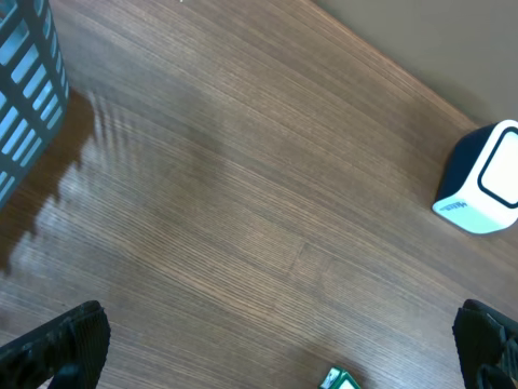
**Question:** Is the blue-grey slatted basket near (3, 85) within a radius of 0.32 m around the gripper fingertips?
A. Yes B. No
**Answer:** A. Yes

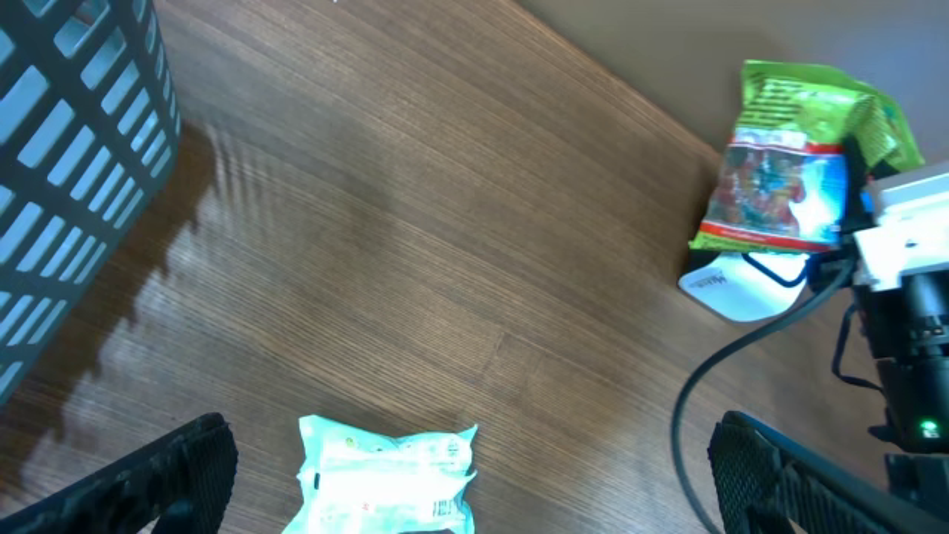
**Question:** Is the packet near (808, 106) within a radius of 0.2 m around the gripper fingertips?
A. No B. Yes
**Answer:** A. No

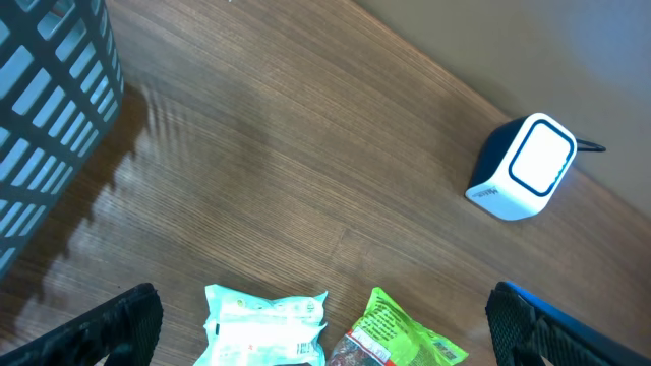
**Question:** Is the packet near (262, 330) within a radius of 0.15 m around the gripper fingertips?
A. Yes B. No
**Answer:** B. No

